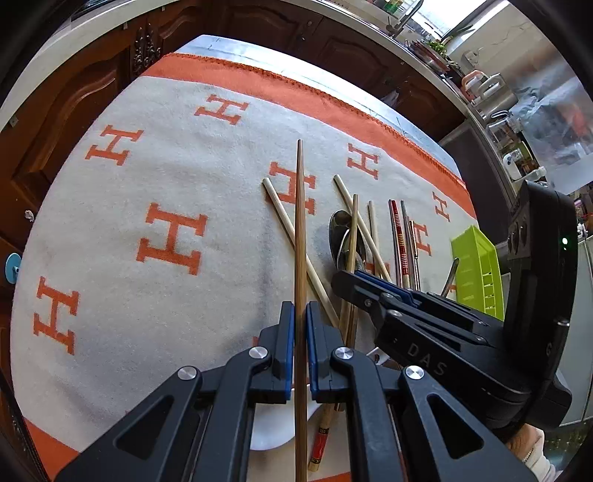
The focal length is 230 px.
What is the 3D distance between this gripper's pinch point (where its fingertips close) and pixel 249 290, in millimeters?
40

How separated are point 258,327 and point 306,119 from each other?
0.233 metres

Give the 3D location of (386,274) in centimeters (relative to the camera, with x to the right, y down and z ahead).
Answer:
(8.4, 2.1, 19.9)

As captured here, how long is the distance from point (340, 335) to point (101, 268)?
0.155 m

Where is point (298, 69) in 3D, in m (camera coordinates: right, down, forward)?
(0.006, -0.310, 0.296)

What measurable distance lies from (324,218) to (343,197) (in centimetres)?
3.9

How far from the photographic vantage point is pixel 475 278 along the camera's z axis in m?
0.237

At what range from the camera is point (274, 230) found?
0.581 feet

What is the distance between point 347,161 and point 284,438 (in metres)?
0.275

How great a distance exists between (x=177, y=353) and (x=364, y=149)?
0.296 metres

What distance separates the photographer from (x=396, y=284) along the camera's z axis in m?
0.215

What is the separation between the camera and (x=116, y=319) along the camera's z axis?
10.9 centimetres

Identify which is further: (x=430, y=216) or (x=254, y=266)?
(x=430, y=216)

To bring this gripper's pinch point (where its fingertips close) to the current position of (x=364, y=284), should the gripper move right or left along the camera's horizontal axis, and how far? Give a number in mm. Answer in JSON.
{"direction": "right", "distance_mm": 46}

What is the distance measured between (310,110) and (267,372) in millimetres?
288

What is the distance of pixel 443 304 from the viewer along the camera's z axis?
13.6 cm

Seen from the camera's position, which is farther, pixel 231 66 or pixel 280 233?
pixel 231 66

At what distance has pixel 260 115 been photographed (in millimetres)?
214

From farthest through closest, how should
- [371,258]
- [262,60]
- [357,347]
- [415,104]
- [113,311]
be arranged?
[415,104], [262,60], [371,258], [357,347], [113,311]

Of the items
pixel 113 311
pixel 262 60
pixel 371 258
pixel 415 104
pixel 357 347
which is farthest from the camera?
pixel 415 104

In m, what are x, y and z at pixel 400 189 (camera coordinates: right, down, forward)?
(0.140, -0.083, 0.273)

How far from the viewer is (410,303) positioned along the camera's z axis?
0.457 feet

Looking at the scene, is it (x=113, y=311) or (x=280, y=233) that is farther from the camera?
(x=280, y=233)

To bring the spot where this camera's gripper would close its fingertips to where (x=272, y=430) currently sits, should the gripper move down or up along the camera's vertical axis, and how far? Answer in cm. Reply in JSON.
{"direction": "down", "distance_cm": 9.2}

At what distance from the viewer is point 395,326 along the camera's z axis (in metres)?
0.096

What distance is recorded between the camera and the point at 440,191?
338 mm

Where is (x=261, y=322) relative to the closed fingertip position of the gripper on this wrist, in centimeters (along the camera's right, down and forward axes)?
(-2.3, 1.3, 2.0)
